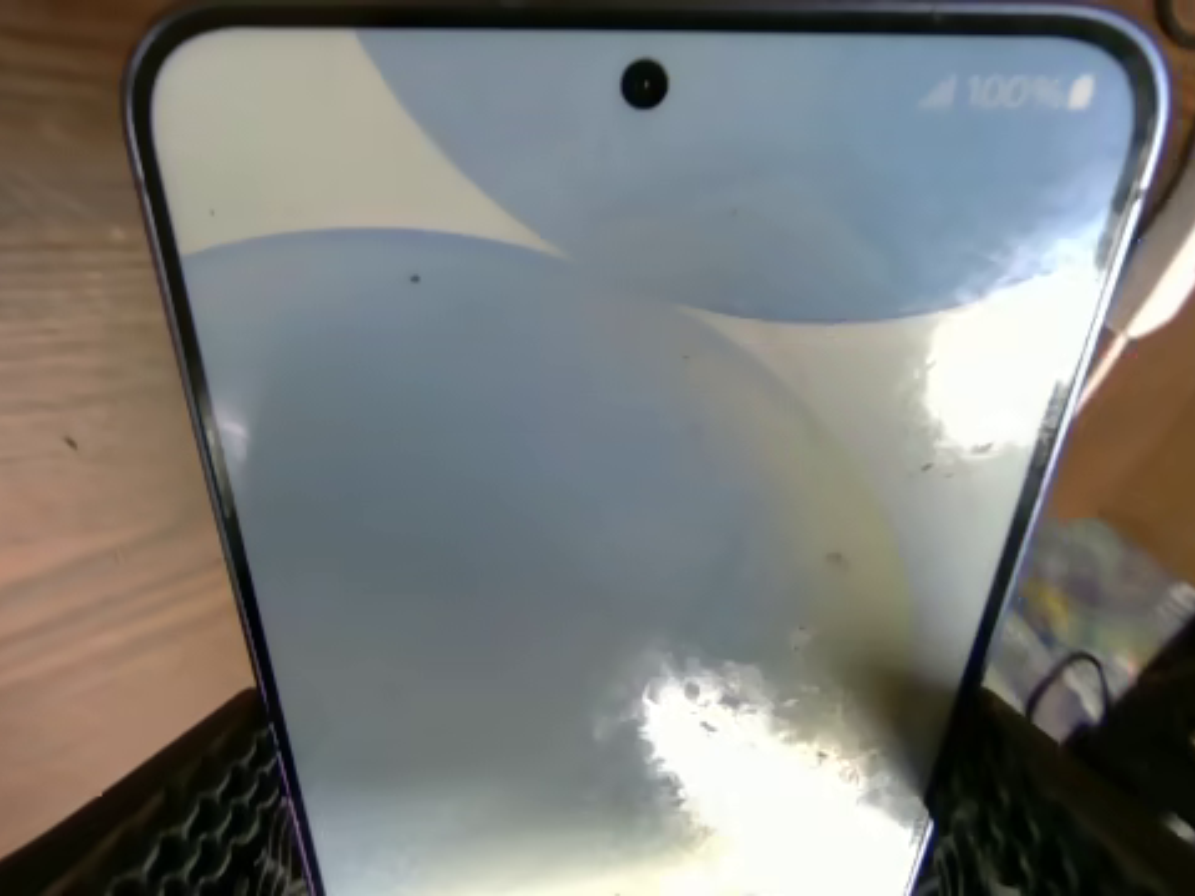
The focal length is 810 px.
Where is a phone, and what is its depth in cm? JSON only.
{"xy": [638, 275], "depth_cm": 6.6}
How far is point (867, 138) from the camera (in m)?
0.061
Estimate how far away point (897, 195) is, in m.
0.063
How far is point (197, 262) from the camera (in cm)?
6.5
